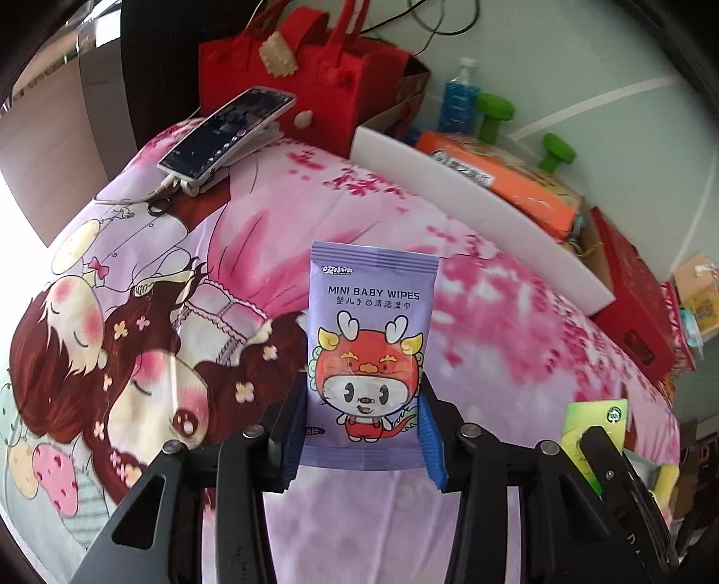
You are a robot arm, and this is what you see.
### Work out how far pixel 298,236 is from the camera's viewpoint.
Close to 217 millimeters.

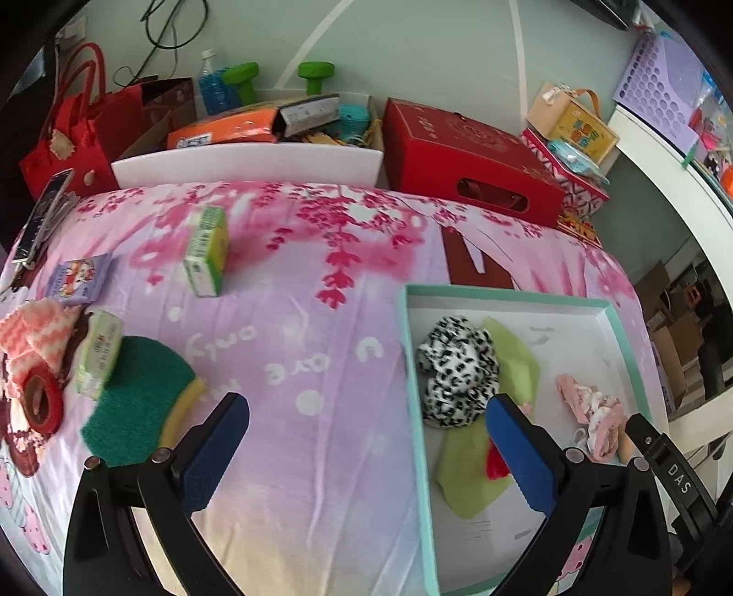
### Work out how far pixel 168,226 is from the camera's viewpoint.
Close to 235 millimeters.

